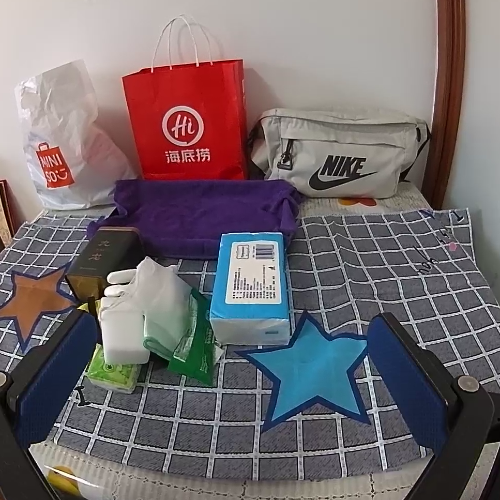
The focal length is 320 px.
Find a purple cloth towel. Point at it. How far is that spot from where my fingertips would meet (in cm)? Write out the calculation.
Where the fingertips would meet: pixel (235, 309), depth ≈ 12.9 cm
Purple cloth towel: pixel (181, 218), depth ≈ 60.9 cm
Ahead = object depth − fingertip depth = 60.9 − 12.9 = 48.0 cm
Right of the fingertips ≈ -10.0 cm
Down from the fingertips ≈ -4.3 cm
Distance = √(ahead² + right² + down²) = √(48.0² + (-10.0)² + (-4.3)²) = 49.2 cm
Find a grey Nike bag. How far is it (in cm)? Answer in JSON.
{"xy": [324, 153], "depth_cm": 59.8}
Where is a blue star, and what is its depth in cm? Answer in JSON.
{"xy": [310, 370], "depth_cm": 32.5}
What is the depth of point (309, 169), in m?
0.615
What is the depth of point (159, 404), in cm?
30.6
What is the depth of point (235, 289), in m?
0.372
